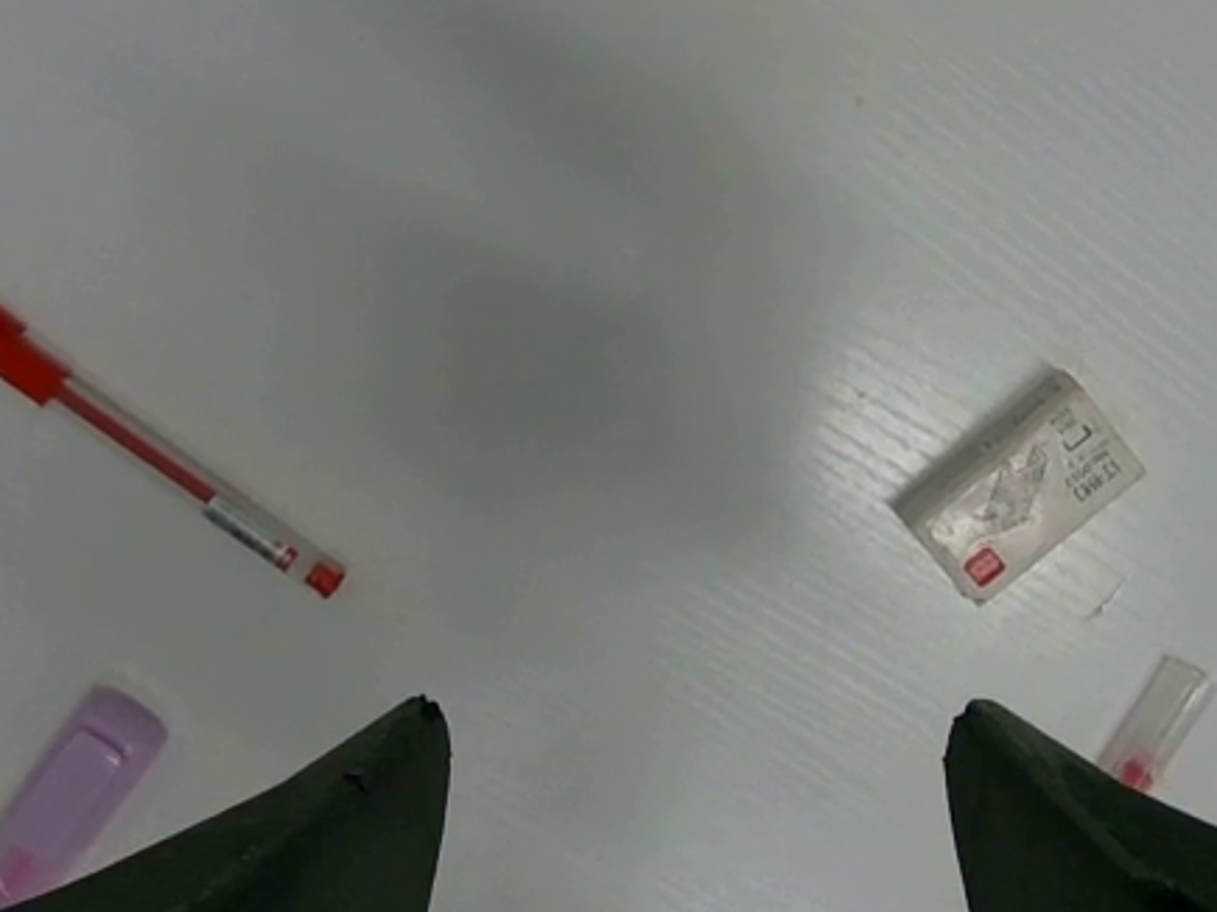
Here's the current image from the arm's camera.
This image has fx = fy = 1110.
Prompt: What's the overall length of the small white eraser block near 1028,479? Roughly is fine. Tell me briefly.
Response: Around 5 centimeters long.

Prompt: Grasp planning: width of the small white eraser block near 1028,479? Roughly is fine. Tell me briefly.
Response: Something like 3 centimeters.

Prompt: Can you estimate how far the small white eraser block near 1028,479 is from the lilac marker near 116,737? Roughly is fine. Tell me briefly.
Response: roughly 25 centimeters

